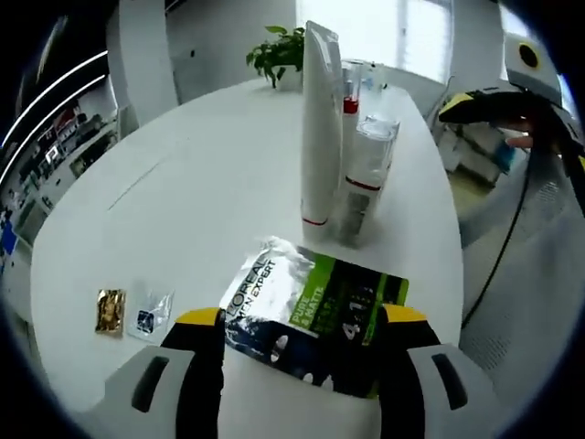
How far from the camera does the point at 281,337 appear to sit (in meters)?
0.14

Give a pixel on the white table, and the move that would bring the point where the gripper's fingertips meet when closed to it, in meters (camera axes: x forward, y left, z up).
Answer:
(210, 191), offset (0.139, 0.124, 0.091)

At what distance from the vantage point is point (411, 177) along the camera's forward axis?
0.28 meters

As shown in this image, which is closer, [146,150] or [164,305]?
[164,305]

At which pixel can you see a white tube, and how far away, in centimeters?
[316, 127], 10.8 centimeters

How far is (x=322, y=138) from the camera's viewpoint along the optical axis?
0.375 feet

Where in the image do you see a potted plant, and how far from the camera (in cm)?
(280, 55), 58.6 cm

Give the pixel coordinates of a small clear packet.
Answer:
(149, 310)

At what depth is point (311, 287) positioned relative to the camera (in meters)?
0.17

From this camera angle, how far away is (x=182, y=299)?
6.17 inches

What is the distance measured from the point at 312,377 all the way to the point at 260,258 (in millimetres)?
123

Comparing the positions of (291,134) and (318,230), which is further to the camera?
(291,134)

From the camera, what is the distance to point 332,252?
19.3 cm

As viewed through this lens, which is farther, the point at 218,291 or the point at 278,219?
the point at 278,219

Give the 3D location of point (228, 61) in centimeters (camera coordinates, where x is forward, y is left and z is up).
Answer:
(194.1, 96.0, 222.6)

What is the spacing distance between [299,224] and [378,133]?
13.4 cm

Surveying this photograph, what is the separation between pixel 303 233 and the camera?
0.672 feet

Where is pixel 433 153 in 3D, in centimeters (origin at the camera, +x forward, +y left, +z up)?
(35.7, -32.5, 15.7)

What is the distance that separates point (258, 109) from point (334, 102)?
531 millimetres

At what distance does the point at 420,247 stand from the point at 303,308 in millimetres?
150

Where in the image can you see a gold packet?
(111, 310)

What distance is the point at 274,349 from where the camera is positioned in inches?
5.10
